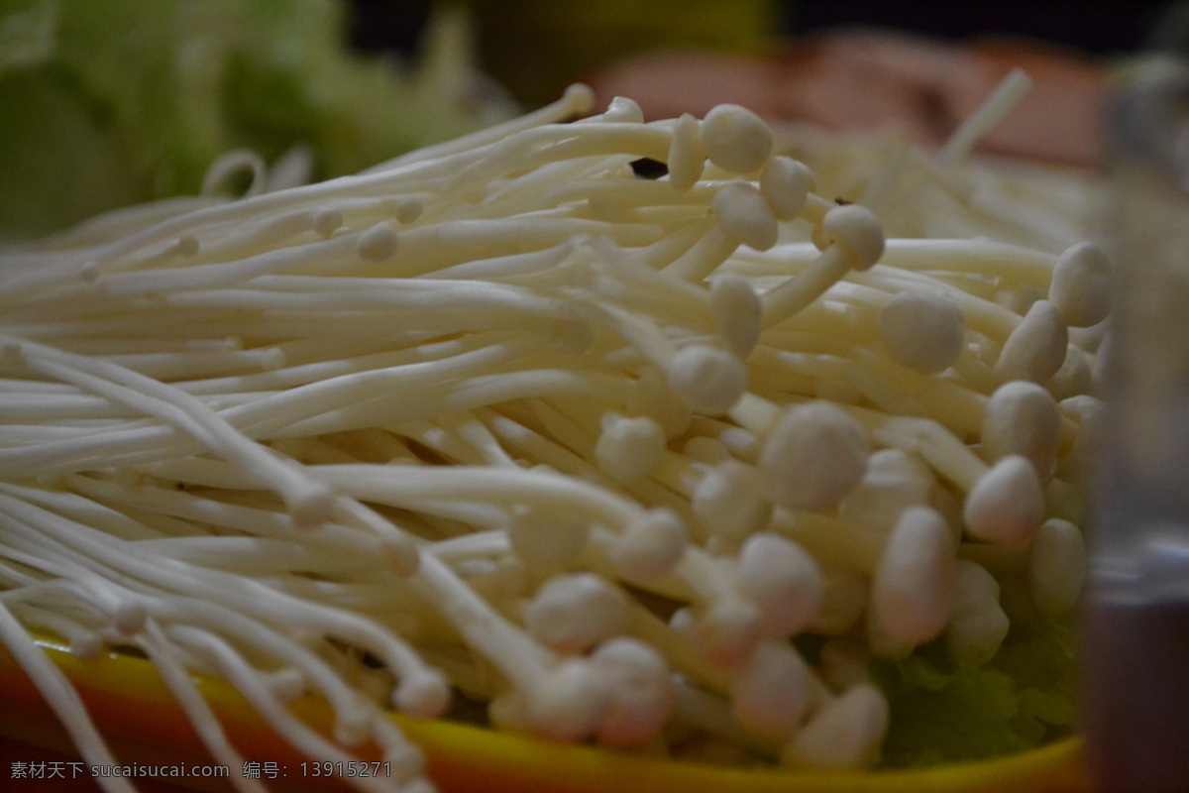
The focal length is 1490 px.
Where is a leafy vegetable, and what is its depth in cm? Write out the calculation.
Location: (980, 699)
Edges: (890, 731), (1075, 668)
Span in pixels = √((1075 - 890)² + (731 - 668)²) = 195 px
True span ≈ 2.4 cm
Depth = focal length · true span / span in pixels = 1490 · 2.4 / 195 = 18.3 cm
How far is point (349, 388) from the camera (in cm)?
19.6
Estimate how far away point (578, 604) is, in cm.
16.6
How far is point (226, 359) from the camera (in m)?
0.212
